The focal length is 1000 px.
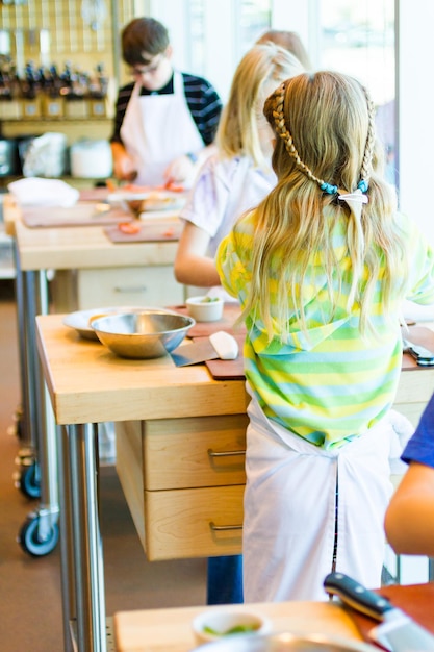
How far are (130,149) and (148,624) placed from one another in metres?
3.96

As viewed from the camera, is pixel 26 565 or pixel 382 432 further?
pixel 26 565

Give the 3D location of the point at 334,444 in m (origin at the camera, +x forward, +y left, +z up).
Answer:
(1.79, -0.21, -0.21)

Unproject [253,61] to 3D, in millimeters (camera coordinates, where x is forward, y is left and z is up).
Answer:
(2479, -91, 656)

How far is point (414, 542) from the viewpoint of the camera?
124 cm

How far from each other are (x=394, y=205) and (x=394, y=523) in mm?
732

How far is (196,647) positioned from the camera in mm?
902

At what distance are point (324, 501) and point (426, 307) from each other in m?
0.84

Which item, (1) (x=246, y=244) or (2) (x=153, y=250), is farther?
(2) (x=153, y=250)

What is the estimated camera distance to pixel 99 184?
673 cm

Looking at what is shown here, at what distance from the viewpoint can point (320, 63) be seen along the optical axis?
13.4 ft

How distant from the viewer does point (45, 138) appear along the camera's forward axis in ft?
22.2

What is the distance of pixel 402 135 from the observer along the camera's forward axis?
8.38ft

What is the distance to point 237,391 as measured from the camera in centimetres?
193

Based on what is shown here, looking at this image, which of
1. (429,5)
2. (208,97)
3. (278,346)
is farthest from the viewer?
(208,97)

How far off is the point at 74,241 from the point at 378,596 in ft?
7.77

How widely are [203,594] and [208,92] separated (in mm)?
2508

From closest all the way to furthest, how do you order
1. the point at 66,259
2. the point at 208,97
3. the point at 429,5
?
the point at 429,5 → the point at 66,259 → the point at 208,97

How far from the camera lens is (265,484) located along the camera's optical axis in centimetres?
181

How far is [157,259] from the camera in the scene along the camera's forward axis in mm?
3148

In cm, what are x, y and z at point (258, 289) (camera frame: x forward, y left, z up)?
(178, -7, 7)

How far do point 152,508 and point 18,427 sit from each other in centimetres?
229
